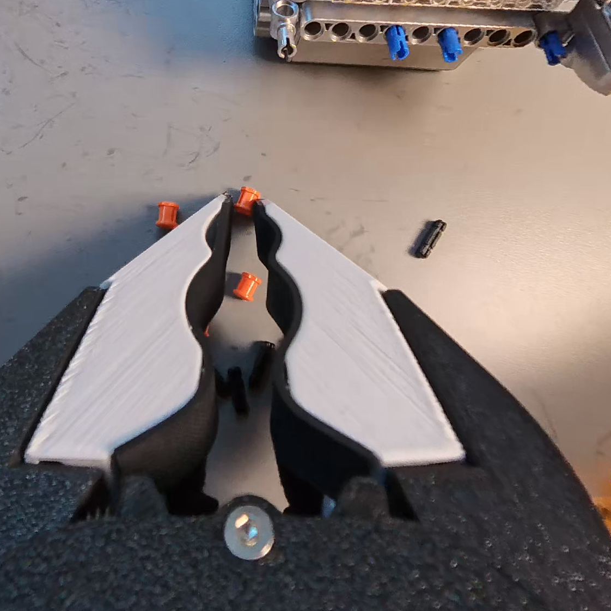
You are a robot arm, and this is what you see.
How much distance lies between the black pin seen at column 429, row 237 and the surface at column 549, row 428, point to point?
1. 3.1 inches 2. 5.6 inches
1. 3.1 inches

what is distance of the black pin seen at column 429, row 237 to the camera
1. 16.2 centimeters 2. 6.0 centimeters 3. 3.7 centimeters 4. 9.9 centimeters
1. 16.2 centimeters

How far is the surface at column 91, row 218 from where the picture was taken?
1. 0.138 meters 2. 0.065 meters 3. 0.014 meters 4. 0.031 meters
1. 0.138 meters

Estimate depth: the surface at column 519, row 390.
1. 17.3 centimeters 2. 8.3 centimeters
1. 17.3 centimeters

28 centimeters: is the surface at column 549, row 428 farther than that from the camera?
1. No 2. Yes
1. No

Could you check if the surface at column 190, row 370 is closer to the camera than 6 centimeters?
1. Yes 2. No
2. No

